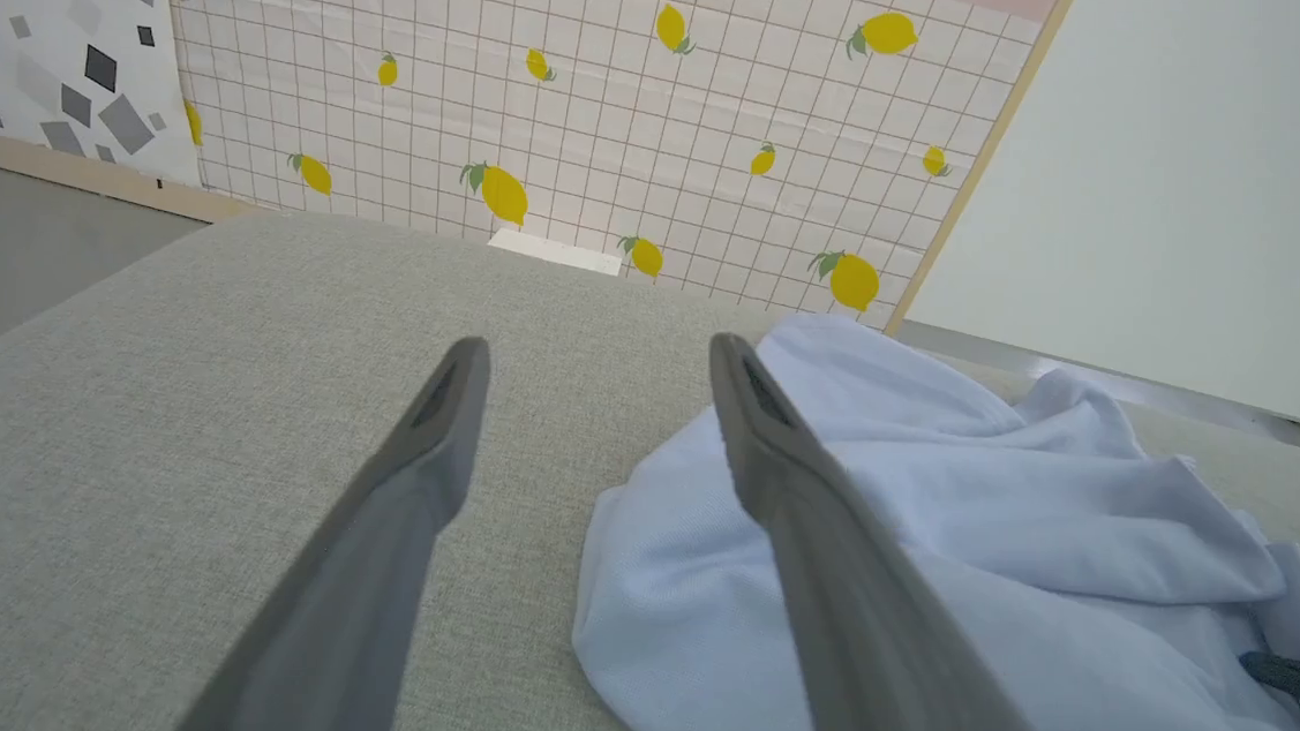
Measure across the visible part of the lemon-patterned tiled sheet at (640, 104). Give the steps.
True span ≈ 125.1 cm
Endpoints: (176, 4), (964, 175)
Apparent span = √((964 - 176)² + (175 - 4)²) = 806 px
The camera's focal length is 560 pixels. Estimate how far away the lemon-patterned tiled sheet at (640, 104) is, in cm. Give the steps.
Depth = focal length · true span / apparent span = 560 · 125.1 / 806 = 86.9 cm
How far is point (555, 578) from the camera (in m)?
0.217
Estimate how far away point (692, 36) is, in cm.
78.2
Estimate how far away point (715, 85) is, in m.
0.809
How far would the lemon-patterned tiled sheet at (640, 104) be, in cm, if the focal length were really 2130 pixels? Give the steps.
Depth = focal length · true span / apparent span = 2130 · 125.1 / 806 = 330.6 cm
